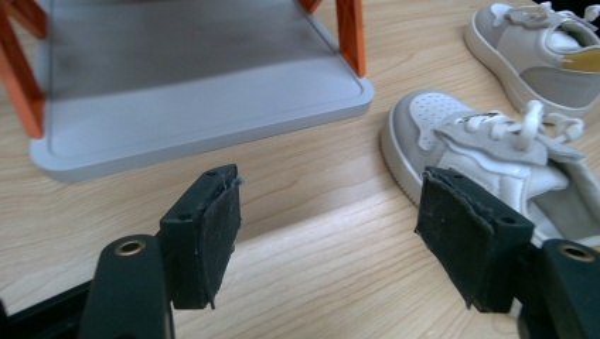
<question>What's the z-distance of pixel (504, 71) from the camera? Report lengths in inches.</question>
<answer>11.4 inches.</answer>
<question>whats closer to the camera pixel (370, 288) or pixel (200, 242)</question>
<answer>Pixel (200, 242).</answer>
<question>In terms of depth, which comes first from the camera: pixel (43, 264) or pixel (374, 182)?</question>
<answer>Pixel (43, 264).</answer>
